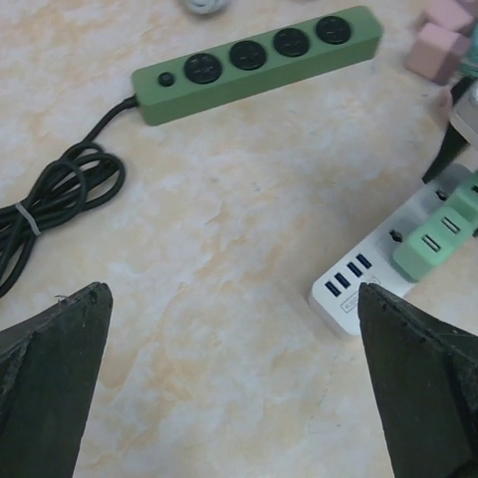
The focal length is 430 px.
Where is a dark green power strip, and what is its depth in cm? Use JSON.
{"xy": [256, 62], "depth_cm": 39.9}
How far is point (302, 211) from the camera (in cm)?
36.9
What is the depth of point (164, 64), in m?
0.399
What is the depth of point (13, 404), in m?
0.085
